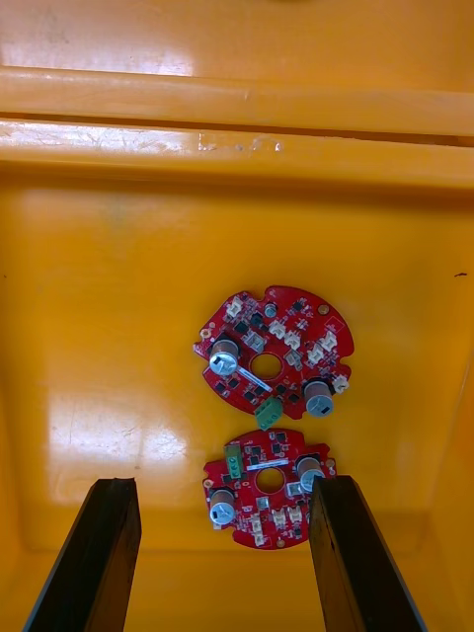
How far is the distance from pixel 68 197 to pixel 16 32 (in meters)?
0.081

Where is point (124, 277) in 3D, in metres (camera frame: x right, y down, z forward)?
(-0.060, -0.017, 0.226)

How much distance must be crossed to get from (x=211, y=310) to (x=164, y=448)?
10.4cm

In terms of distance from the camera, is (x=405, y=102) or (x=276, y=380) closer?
(x=405, y=102)

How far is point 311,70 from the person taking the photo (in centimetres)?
19.8

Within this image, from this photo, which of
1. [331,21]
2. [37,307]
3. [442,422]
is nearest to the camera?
[331,21]

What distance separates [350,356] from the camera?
0.245 m

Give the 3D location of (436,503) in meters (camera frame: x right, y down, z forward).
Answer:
(0.153, 0.143, 0.279)

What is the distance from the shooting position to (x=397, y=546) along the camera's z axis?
0.296m

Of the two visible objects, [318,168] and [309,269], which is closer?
[318,168]

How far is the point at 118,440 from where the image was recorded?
0.260m

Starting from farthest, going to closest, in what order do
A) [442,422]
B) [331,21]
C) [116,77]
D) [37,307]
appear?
[442,422]
[37,307]
[331,21]
[116,77]

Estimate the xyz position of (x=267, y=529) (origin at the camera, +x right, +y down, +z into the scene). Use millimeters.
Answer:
(28, 157, 270)

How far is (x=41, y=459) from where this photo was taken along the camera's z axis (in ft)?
0.863

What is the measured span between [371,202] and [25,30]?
19.9cm

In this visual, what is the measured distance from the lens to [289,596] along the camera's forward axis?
0.268m

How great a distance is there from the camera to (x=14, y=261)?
22.2 cm

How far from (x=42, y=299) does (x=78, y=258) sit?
0.035 m

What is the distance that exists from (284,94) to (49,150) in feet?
0.298

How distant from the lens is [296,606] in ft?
0.863

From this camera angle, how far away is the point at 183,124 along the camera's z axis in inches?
5.71

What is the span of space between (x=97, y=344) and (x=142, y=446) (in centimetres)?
7.9

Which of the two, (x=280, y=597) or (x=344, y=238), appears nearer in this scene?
(x=344, y=238)
